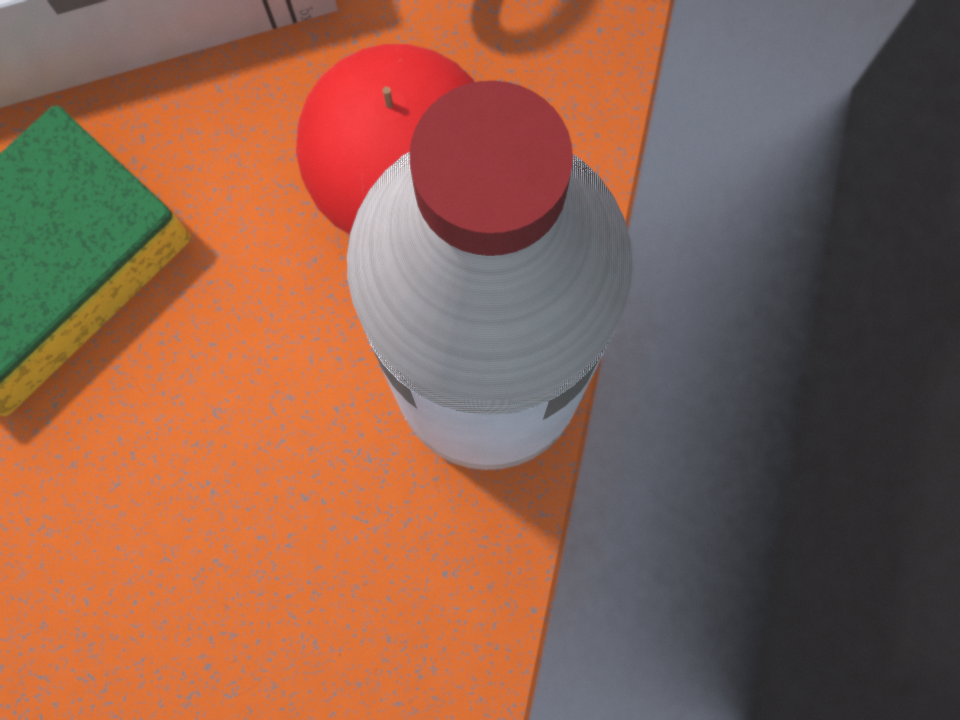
Query: Depth reading at the bottle seen at 489,296?
A. 21.4 cm B. 31.0 cm C. 45.1 cm
Result: A. 21.4 cm
Query: Which is closest to the camera between pixel 400,138 and pixel 676,425?
A. pixel 400,138 B. pixel 676,425
Result: A. pixel 400,138
Query: Pixel 415,406 and the bottle seen at 489,296: distance?
A. 8.0 cm B. 5.6 cm C. 11.3 cm
Result: A. 8.0 cm
Query: Need depth of pixel 415,406 from the camera.
A. 19.1 cm B. 28.6 cm C. 12.8 cm
Result: B. 28.6 cm
Query: Please report the distance between the lens and pixel 393,520.
A. 25.6 cm B. 37.2 cm
Result: B. 37.2 cm
